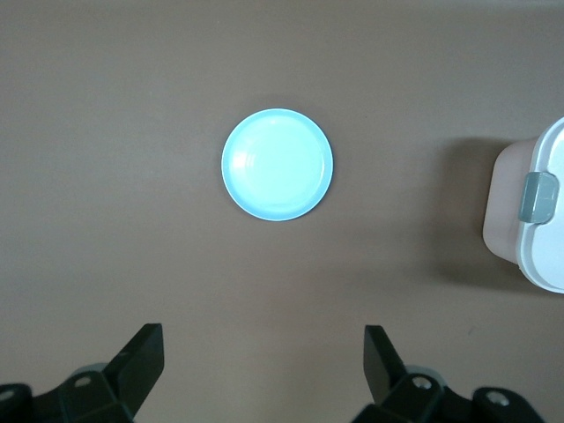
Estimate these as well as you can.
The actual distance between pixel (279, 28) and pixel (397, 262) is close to 0.446 m.
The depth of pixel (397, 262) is 0.599 m.
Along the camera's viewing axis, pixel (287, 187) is 0.585 m out.
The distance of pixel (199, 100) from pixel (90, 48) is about 0.206 m.
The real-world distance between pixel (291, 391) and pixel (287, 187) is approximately 0.373 m.
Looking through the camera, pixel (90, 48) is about 0.576 m away.
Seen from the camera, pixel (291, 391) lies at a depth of 0.622 m.
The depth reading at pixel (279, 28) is 0.568 m.
